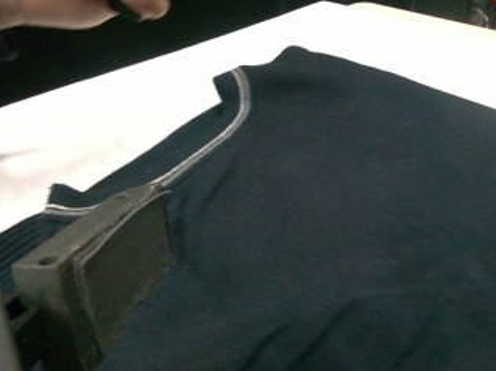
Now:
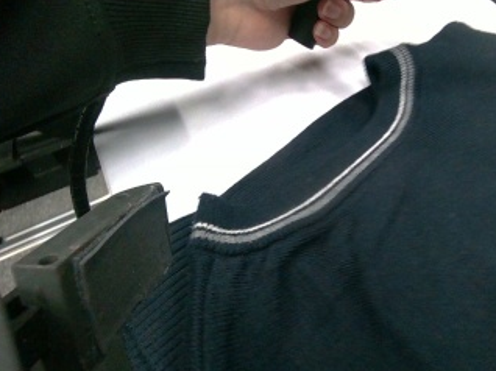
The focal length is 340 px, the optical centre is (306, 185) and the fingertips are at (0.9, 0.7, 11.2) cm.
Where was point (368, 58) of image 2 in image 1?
[215, 79]
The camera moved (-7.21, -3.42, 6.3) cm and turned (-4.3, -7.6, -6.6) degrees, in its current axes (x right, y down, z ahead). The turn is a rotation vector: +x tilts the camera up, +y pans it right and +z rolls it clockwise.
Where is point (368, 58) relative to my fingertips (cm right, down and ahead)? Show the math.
Match in image 1: (215, 79)
Lens distortion: small
With the camera's turn undone = (215, 79) rotated by (4.3, 7.6, 6.6) degrees = (274, 46)
Disparity in x = 274 - 368 = -94 px
Pixels from centre = 274 - 306 = -32 px
Depth = (focal length * move right - pixels from centre * move ahead) / disparity = (340 * (-7.21) - (-32) * 6.3) / (-94) = (-2451.4 - (-201.6)) / (-94) = -2249.8 / (-94) = 23.9 cm
Right of the camera = (x - centre x) * depth / focal length = (368 - 306) * 23.9 / 340 = 4.4 cm
Down from the camera = (y - centre y) * depth / focal length = (58 - 185) * 23.9 / 340 = -8.9 cm
From the fingertips = (right, down, depth) - fingertips = (4.4, -8.9, 23.9) - (0.9, 0.7, 11.2) = (3.5, -9.6, 12.7) cm
Between the fingers? no
